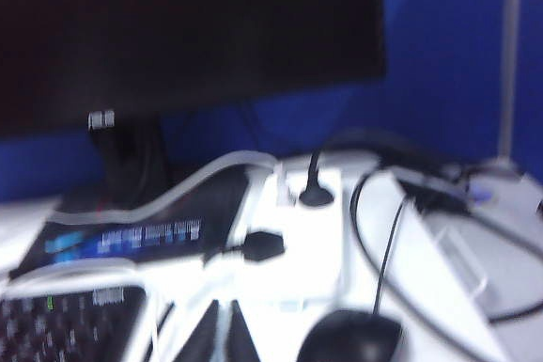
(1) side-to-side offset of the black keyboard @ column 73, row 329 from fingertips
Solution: left: 15 cm
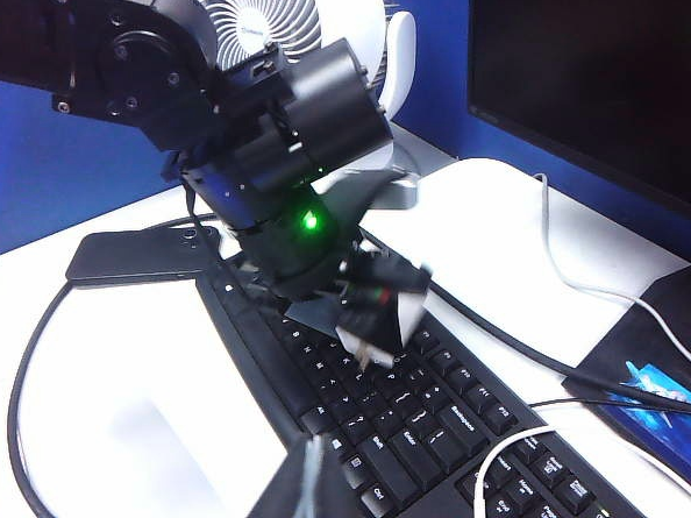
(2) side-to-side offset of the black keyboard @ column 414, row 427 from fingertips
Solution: right: 4 cm
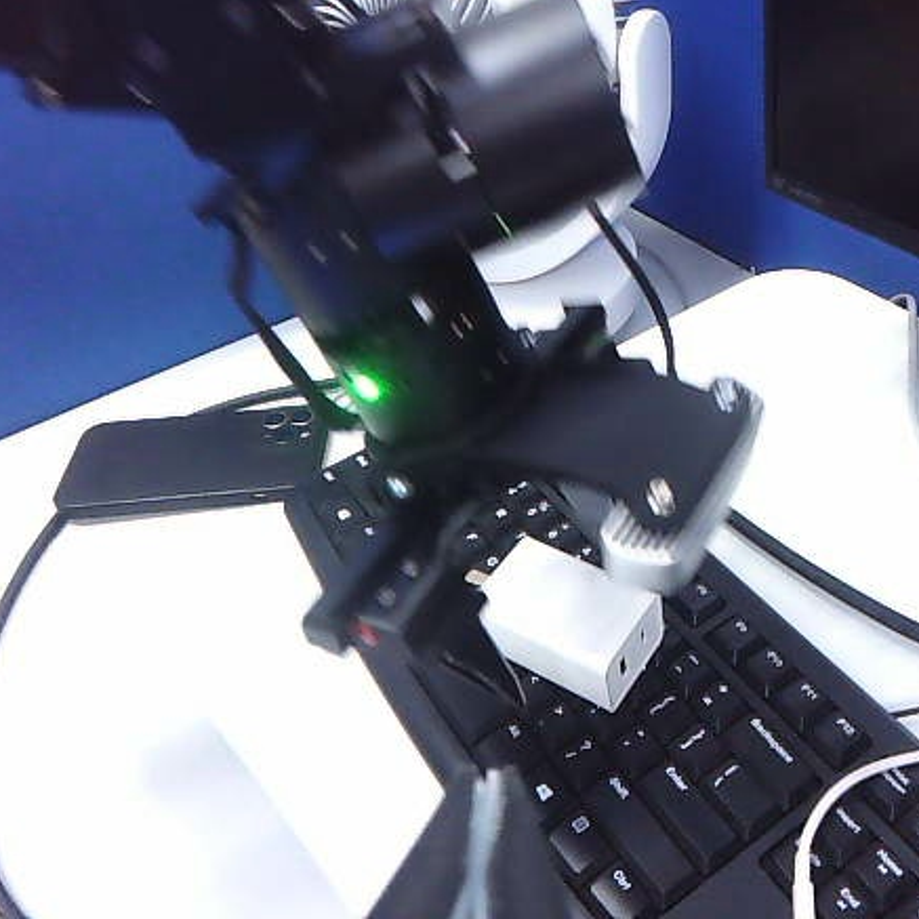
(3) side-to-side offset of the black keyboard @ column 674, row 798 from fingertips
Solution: right: 4 cm
